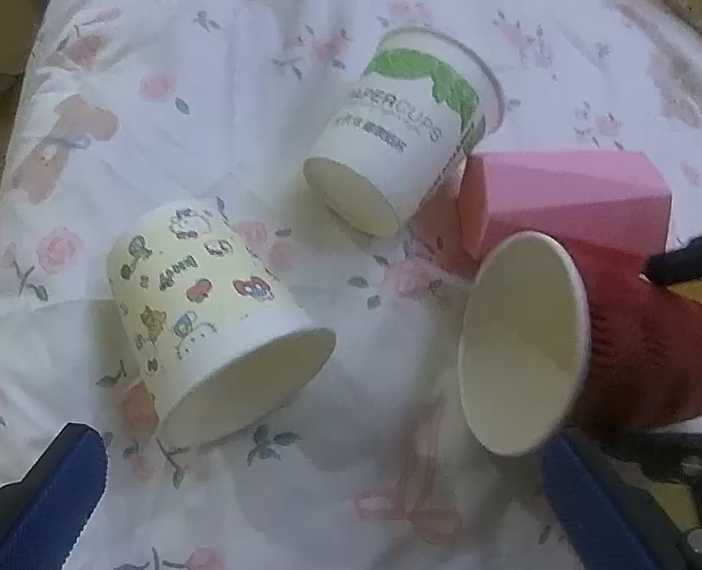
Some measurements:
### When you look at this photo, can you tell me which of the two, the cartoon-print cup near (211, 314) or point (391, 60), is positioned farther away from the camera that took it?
Point (391, 60).

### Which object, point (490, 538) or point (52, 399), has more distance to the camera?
Point (490, 538).

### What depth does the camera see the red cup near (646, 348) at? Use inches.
~7 inches.

